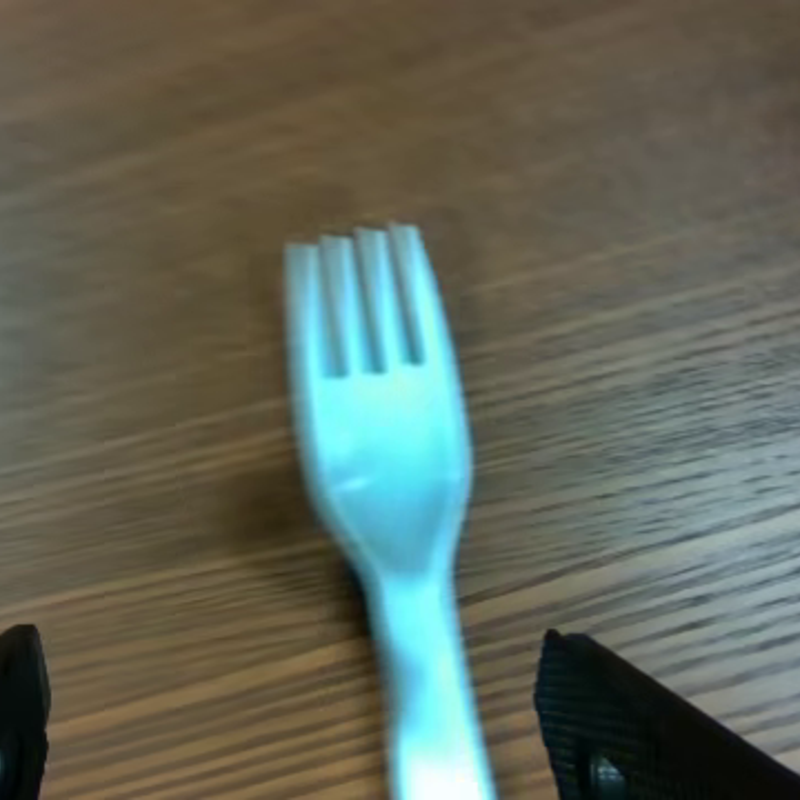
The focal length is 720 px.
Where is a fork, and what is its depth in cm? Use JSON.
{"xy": [378, 410], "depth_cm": 11.6}
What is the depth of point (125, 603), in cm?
13.3
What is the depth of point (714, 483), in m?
0.128
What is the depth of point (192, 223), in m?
0.117
